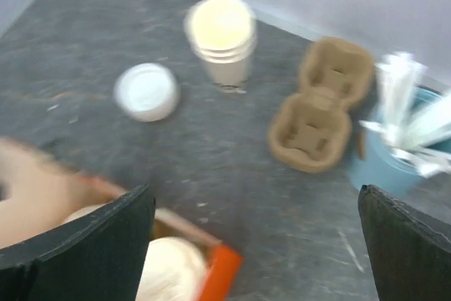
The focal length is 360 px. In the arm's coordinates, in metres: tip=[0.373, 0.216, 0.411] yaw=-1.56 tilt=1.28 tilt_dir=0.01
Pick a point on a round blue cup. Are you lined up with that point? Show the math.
Round blue cup: at (380, 170)
Spot straight below the gripper: (262, 269)
Gap right in the picture ≈ 0.153 m
Gap up in the picture ≈ 0.112 m
Picture right, in the arm's axes = (cos(yaw), sin(yaw)) = (cos(-1.56), sin(-1.56)) = (0.011, -1.000)
Picture up, in the arm's axes = (-sin(yaw), cos(yaw)) = (1.000, 0.011)
Move = gap right × picture right + gap up × picture up = 0.153 × (0.011, -1.000) + 0.112 × (1.000, 0.011) = (0.114, -0.152) m
New position = tip + move = (0.373, 0.216) + (0.114, -0.152) = (0.487, 0.064) m
Length of the move = √(0.114² + (-0.152)²) = 0.190 m
Lined up (within 0.02 m)? 0.190 ≥ 0.02, so no
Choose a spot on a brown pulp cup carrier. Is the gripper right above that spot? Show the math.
Brown pulp cup carrier: at (311, 124)
Spot straight below the gripper: (262, 269)
Gap right in the picture ≈ 0.078 m
Gap up in the picture ≈ 0.210 m
Picture right, in the arm's axes = (cos(yaw), sin(yaw)) = (cos(-1.56), sin(-1.56)) = (0.011, -1.000)
Picture up, in the arm's axes = (-sin(yaw), cos(yaw)) = (1.000, 0.011)
Move = gap right × picture right + gap up × picture up = 0.078 × (0.011, -1.000) + 0.210 × (1.000, 0.011) = (0.211, -0.076) m
New position = tip + move = (0.373, 0.216) + (0.211, -0.076) = (0.584, 0.140) m
Length of the move = √(0.211² + (-0.076)²) = 0.224 m
Lined up (within 0.02 m)? 0.224 ≥ 0.02, so no
